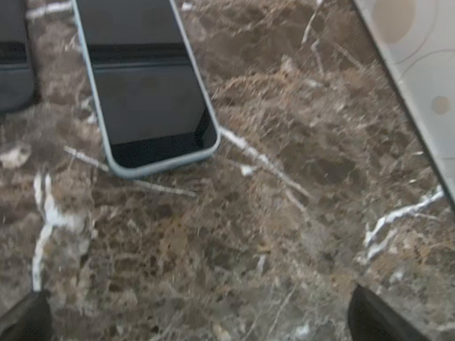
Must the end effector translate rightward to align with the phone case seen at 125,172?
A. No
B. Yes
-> A. No
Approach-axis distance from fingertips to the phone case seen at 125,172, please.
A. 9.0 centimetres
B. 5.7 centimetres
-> A. 9.0 centimetres
